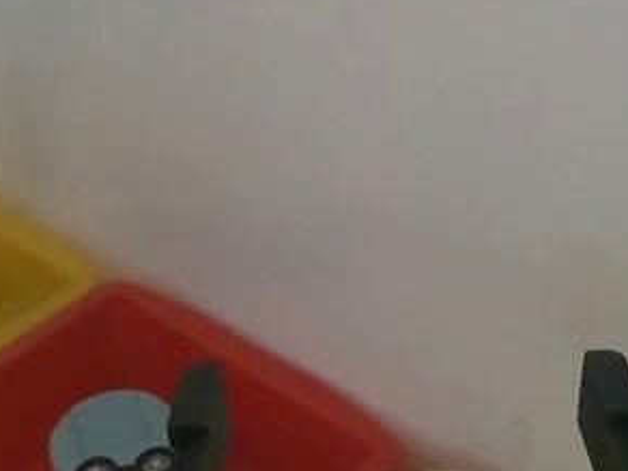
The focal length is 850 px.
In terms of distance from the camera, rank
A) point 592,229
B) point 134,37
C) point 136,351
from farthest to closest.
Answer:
point 136,351 > point 134,37 > point 592,229

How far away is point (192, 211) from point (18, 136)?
0.416ft

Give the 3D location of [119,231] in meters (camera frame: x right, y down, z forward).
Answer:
(-0.101, -0.003, 0.450)

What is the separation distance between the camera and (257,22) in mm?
324

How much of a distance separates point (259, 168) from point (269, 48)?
0.059 m

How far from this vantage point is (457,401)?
0.355m

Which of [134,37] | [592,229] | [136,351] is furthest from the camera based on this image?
[136,351]

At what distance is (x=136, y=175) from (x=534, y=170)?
0.218 m

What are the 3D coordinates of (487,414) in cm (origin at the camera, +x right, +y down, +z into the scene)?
(7.1, 7.3, 34.7)

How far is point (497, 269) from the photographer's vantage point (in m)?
0.306

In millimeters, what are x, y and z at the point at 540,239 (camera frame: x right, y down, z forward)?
(78, 1, 285)

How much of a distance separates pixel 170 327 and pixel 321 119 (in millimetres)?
139

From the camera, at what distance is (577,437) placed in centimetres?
31.9

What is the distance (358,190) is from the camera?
1.099 ft

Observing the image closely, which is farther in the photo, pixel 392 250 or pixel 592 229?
pixel 392 250

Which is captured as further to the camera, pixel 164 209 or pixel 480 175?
pixel 164 209

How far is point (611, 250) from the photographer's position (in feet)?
0.879

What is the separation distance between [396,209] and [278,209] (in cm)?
6.6

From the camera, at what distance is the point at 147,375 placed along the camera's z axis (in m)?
0.432

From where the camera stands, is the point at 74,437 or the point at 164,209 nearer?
the point at 74,437

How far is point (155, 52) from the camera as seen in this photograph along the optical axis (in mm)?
371

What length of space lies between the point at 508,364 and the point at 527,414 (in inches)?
0.89

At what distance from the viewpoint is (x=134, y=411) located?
13.37 inches
